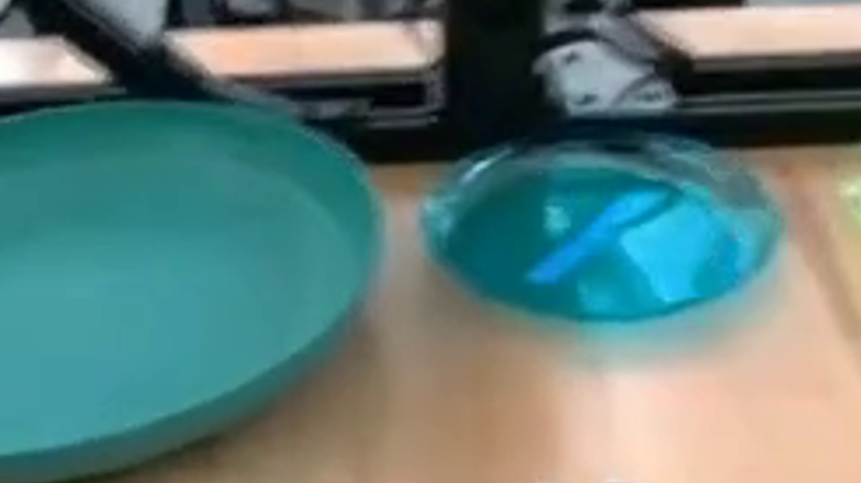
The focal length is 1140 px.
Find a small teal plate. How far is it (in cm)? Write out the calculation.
Pixel: (607, 229)
Opposite edges: (425, 227), (778, 227)
Size in pixels = 778 - 425 = 353 px
Real size ≈ 15.4 cm
Depth = focal length × real size / size in pixels = 1140 × 15.4 / 353 = 49.7 cm
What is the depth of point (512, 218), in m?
0.501
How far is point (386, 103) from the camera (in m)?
0.594
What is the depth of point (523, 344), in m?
0.441
